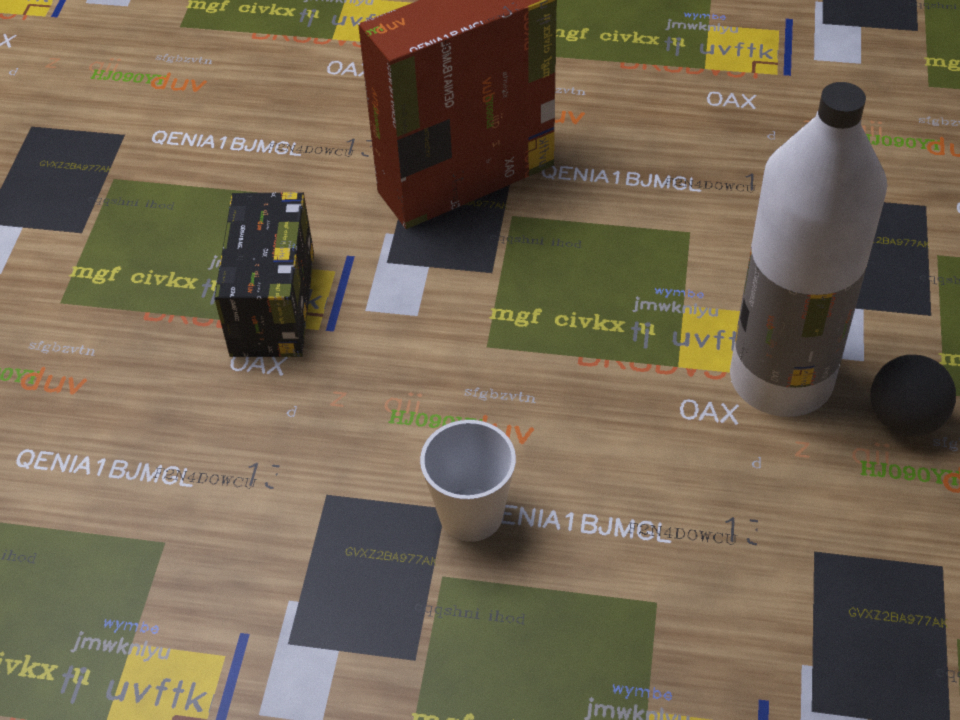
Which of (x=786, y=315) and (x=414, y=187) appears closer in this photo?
(x=786, y=315)

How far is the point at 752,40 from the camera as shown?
59.61 inches

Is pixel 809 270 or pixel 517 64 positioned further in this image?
pixel 517 64

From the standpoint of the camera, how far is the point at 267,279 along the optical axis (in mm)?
1220

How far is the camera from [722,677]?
1073 mm

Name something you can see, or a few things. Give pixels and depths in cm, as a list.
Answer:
- ball (913,395): 115.4 cm
- cup (469,471): 116.3 cm

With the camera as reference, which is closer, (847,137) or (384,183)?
(847,137)

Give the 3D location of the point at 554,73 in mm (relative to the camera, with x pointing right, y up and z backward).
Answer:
(67, 257, -1316)

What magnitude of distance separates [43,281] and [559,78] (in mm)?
545

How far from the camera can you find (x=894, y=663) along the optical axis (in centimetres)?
107.7

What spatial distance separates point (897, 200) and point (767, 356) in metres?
0.295

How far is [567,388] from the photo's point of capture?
124.1cm

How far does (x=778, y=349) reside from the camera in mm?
1154

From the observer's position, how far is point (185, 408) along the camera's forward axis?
1.239 m

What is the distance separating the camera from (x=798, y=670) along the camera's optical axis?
1.075 metres

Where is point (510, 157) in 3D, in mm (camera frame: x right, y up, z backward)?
(28, 189, -1366)

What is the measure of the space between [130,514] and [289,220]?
28.4cm

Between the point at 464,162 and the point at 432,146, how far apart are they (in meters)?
0.047
